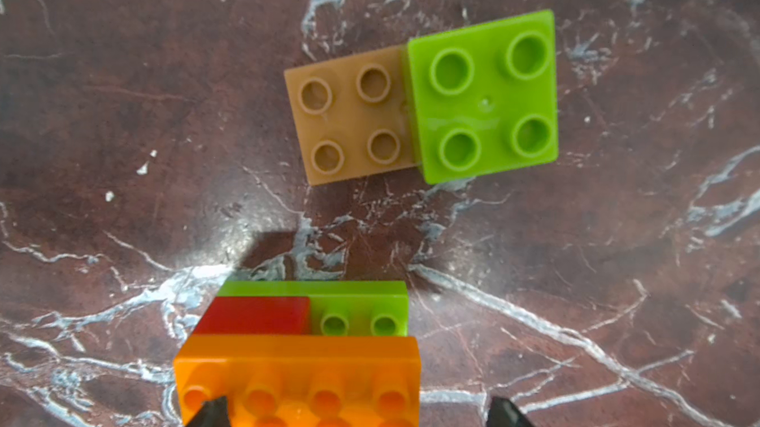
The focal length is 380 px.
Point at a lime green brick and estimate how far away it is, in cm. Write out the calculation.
Position in the image: (483, 70)
Edges: (410, 112), (556, 84)
Apparent size = √((556 - 410)² + (112 - 84)²) = 149 px
Physical size ≈ 3.3 cm
Distance from the camera = focal length · physical size / apparent size = 380 · 3.3 / 149 = 8.4 cm
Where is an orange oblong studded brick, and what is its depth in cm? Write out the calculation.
Position in the image: (325, 397)
Edges: (180, 400), (418, 404)
Apparent size = √((418 - 180)² + (404 - 400)²) = 238 px
Physical size ≈ 6.3 cm
Distance from the camera = focal length · physical size / apparent size = 380 · 6.3 / 238 = 10.1 cm
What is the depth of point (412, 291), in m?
0.13
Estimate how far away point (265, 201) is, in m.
0.13
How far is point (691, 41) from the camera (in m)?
0.11
